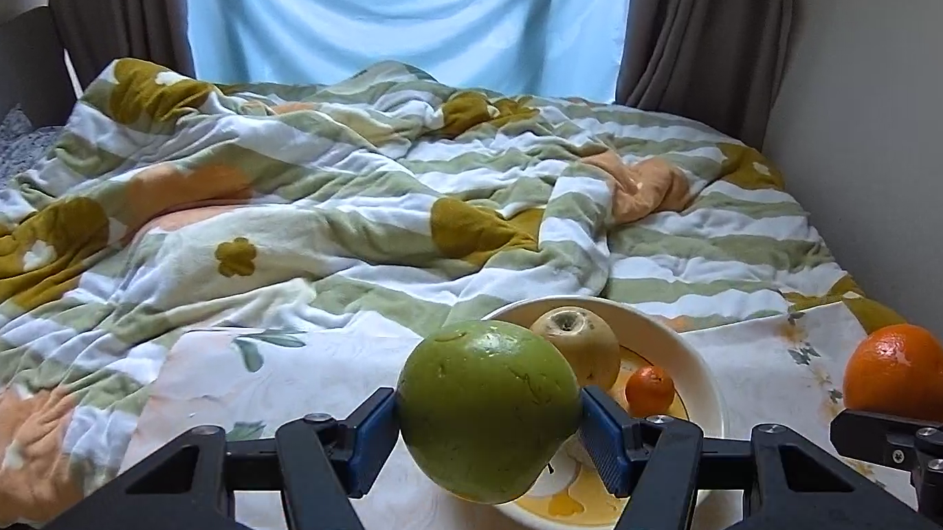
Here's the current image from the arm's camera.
> Please provide the camera-relative position of the mandarin as an (x, y, z) triple in centimetres, using the convention x right, y down, z forward.
(10.7, 7.1, 32.4)
